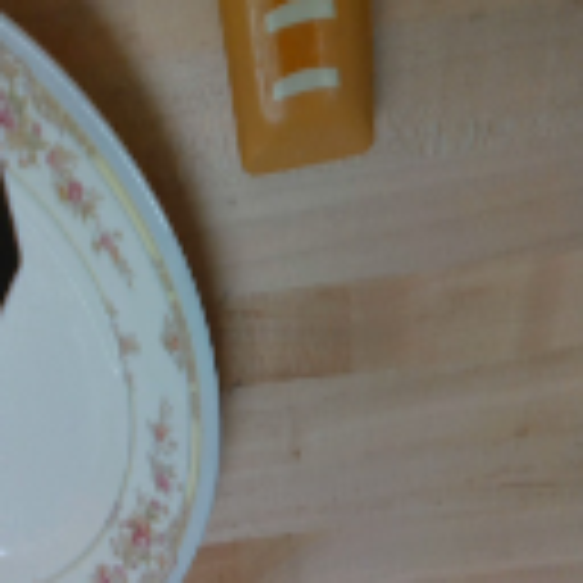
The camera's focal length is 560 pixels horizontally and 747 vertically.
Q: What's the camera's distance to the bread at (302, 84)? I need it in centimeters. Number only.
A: 17.6
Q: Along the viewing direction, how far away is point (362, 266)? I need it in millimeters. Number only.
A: 225
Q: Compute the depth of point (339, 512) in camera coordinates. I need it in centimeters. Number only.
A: 27.5
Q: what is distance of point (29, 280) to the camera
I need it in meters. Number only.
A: 0.222
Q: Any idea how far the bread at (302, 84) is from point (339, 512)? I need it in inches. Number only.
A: 6.5
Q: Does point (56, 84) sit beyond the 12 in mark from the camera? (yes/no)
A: no
